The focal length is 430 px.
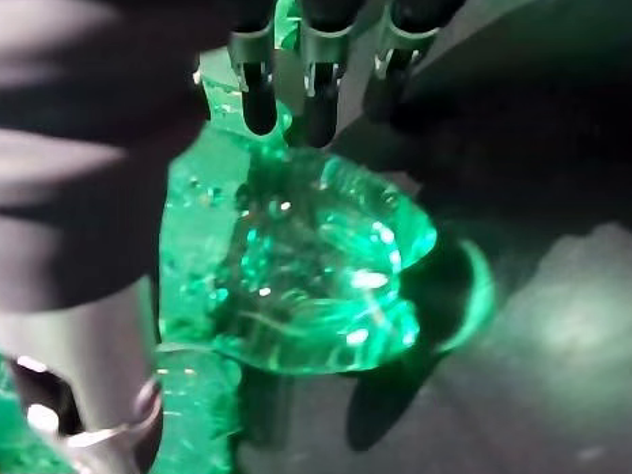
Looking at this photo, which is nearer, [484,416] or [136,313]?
[136,313]

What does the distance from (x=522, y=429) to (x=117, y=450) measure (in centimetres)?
10.1

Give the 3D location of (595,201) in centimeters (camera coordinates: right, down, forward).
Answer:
(6.8, -0.9, 11.6)

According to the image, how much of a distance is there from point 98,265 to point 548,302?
11.0 centimetres

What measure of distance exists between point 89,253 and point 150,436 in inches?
1.82

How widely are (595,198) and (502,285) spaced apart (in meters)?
0.031

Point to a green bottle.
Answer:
(295, 281)

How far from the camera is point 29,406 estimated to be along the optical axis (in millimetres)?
70

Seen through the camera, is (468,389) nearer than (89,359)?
No

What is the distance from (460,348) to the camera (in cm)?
13.2

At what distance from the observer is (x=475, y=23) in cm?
14.2

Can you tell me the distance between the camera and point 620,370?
0.110 m

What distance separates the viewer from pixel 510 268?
0.414 ft

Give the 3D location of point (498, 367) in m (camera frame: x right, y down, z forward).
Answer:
(0.049, 0.036, 0.126)

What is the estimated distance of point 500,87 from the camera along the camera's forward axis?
13.4 centimetres

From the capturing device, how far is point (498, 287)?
12.8 cm

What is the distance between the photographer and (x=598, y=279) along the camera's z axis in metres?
0.114
